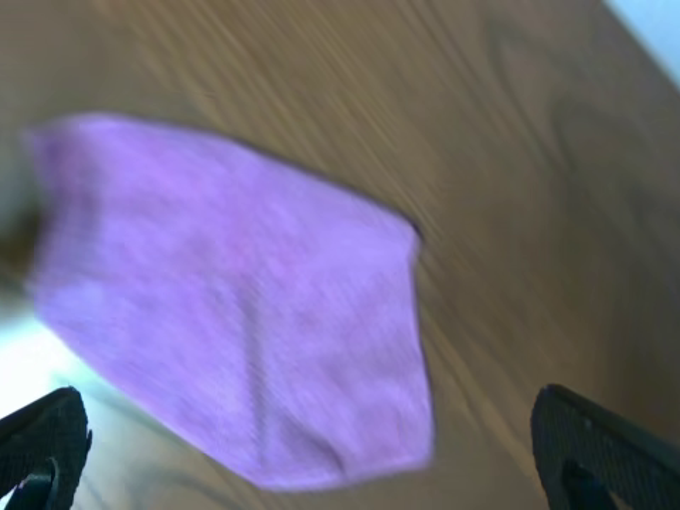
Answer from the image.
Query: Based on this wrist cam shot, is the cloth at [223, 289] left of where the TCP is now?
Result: Yes.
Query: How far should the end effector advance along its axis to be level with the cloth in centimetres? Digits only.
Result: 24.9
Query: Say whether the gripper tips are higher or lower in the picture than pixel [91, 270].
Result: Lower.
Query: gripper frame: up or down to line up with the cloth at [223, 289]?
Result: down
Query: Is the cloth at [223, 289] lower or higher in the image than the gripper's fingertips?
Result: Higher.
